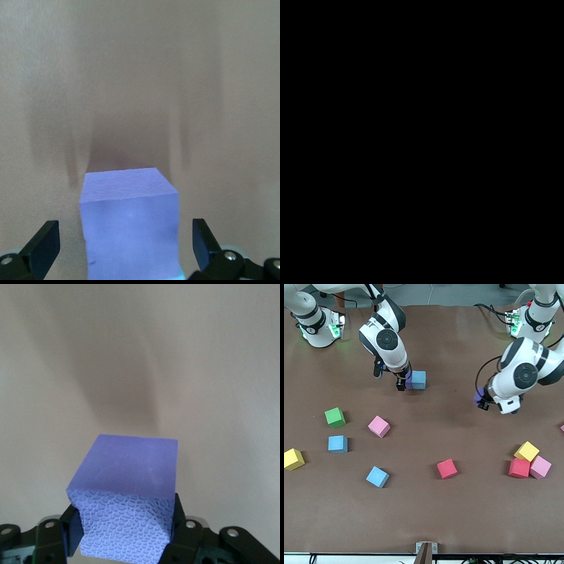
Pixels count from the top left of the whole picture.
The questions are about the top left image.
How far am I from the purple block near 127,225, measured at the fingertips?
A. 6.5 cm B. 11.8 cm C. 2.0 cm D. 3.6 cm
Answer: D
